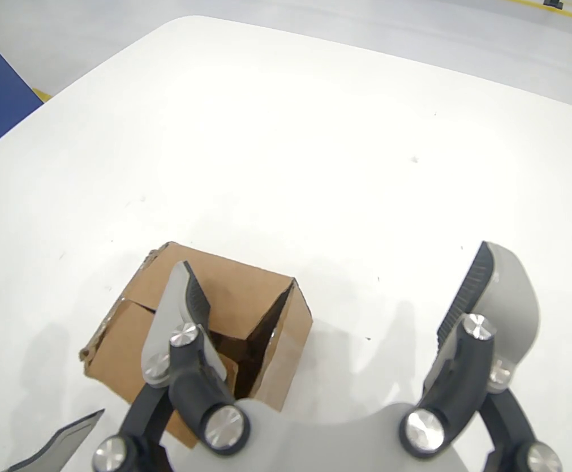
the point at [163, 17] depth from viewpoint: 2.33 metres.
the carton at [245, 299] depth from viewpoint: 0.12 metres.
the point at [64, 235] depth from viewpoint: 0.28 metres.
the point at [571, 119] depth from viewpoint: 0.26 metres.
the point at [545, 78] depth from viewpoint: 1.35 metres.
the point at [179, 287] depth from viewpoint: 0.10 metres.
